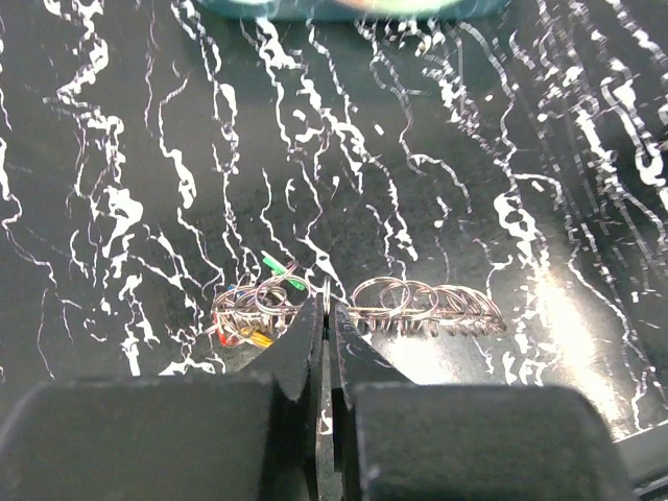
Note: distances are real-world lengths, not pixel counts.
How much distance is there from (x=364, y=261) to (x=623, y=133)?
0.828ft

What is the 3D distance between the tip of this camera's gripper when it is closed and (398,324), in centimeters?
17.3

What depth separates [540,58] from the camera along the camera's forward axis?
14.26 inches

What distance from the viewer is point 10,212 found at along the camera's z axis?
1.072 feet

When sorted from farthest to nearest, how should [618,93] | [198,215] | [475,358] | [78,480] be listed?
[618,93]
[198,215]
[475,358]
[78,480]

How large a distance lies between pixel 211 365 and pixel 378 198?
0.18m

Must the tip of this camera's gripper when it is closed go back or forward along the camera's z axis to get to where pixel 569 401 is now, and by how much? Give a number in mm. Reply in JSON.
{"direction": "back", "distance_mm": 116}

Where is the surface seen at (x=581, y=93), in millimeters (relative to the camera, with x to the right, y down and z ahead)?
(217, -142, 355)

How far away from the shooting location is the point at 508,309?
31.3cm

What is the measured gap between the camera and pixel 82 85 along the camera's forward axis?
1.157 ft

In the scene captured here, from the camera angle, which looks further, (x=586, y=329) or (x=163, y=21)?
(x=163, y=21)

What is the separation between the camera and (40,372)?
0.30 m

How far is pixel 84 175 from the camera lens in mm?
334

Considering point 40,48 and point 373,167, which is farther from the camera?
point 40,48

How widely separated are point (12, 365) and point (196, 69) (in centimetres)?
28.0

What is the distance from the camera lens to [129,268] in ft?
1.04

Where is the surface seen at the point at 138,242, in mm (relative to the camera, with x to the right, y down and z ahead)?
(-157, -9, 322)

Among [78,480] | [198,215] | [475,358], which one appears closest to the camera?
[78,480]

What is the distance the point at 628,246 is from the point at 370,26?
0.954ft

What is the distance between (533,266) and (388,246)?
116 mm

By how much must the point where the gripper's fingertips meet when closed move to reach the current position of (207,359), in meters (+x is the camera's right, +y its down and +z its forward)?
(-0.094, 0.059, 0.154)

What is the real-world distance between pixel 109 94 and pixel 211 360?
24.7cm

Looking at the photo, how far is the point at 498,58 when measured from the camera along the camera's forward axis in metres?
0.36

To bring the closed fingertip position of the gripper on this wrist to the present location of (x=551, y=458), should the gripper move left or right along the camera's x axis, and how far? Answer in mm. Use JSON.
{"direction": "right", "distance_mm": 18}

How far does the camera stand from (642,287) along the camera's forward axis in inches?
12.51

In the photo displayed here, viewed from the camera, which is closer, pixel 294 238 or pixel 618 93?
pixel 294 238

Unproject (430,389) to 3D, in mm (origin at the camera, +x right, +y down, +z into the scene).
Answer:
(10, 14, 42)
